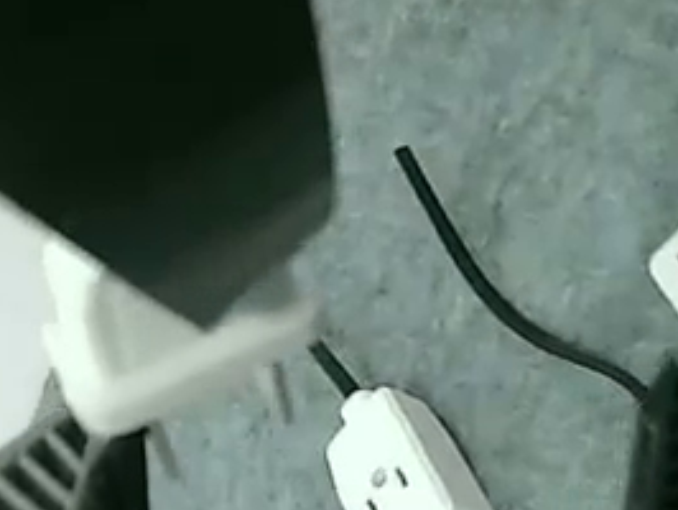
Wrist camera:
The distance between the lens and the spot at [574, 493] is 0.273m.
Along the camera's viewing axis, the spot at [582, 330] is 0.287m out.
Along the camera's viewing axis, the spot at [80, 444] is 0.102m out.
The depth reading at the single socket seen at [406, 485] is 0.289m.
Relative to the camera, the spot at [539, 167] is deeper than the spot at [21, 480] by 0.220m.
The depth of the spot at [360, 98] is 0.394m.
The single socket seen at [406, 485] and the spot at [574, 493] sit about 0.041m from each other.
